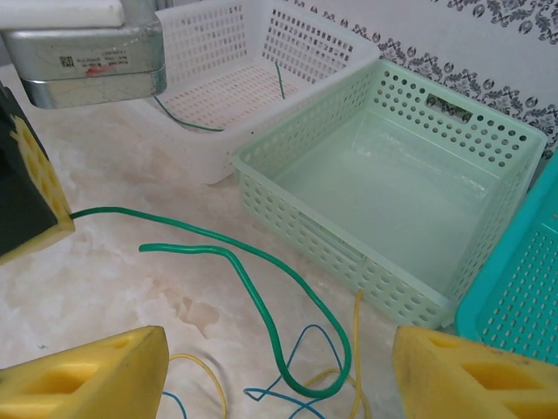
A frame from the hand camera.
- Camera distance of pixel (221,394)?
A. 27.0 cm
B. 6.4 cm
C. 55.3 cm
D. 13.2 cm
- A
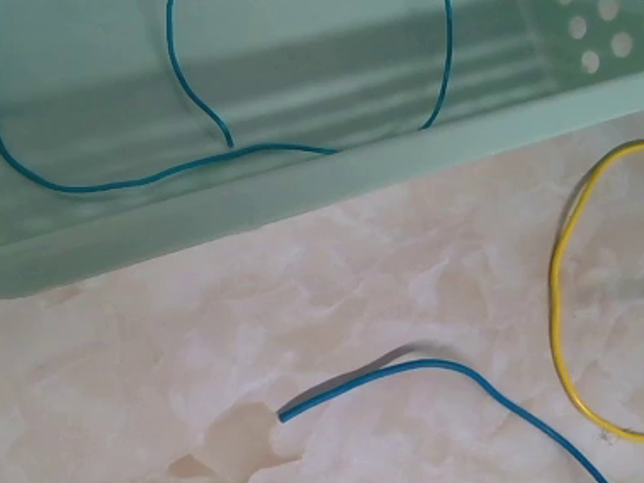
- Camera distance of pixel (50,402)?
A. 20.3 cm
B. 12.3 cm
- A
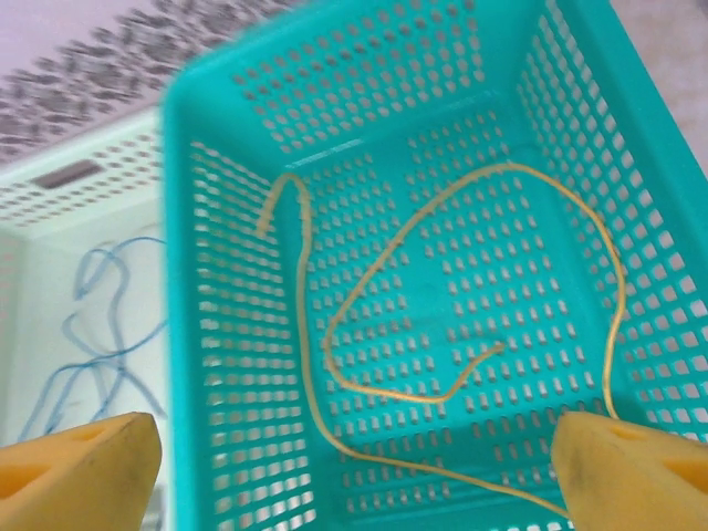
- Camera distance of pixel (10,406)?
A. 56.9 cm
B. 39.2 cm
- B
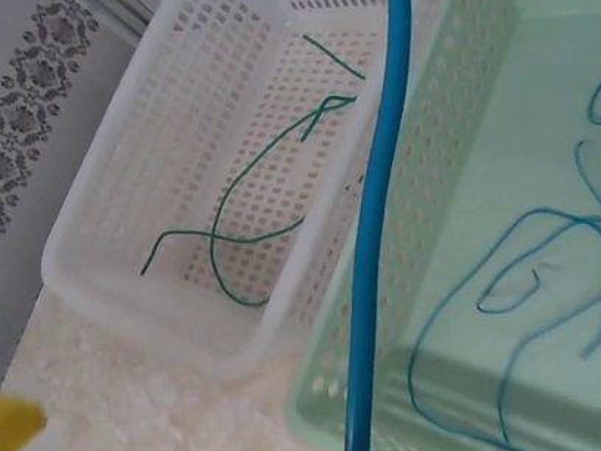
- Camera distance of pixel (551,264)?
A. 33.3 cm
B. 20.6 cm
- A
